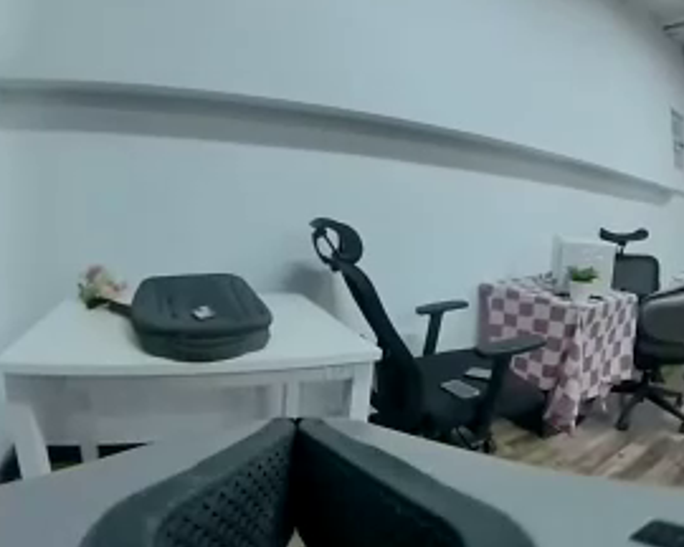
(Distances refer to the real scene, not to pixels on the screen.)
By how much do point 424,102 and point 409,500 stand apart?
1.802 m

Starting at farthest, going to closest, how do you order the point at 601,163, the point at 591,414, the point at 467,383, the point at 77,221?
the point at 601,163 > the point at 591,414 > the point at 467,383 > the point at 77,221

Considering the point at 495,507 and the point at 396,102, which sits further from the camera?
the point at 396,102

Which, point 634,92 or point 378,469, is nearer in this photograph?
point 378,469

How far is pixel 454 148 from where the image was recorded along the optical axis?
194.2 centimetres

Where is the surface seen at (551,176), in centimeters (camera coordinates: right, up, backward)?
(139.0, 61.4, -235.2)

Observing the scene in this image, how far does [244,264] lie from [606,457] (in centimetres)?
195.5

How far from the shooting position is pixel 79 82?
101.7 centimetres

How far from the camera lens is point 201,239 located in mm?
1427

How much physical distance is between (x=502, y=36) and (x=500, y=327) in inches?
62.53

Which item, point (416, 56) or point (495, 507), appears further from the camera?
point (416, 56)

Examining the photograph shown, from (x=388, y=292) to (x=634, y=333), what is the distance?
141.4 cm

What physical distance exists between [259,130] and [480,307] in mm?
1500

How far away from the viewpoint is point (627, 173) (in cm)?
259.1

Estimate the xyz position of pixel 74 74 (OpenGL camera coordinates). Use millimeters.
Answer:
(-886, 658, -987)

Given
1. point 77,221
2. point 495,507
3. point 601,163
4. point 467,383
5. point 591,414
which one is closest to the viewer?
point 495,507

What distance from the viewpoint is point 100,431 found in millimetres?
1268

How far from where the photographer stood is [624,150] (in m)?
2.552

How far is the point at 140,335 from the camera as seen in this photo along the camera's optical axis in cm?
74.7

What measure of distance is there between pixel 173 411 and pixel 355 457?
1.554 metres

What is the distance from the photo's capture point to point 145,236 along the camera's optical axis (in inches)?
52.31

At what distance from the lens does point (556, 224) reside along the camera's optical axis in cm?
242.4

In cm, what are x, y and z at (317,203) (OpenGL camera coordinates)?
(-10.2, 30.2, -163.3)
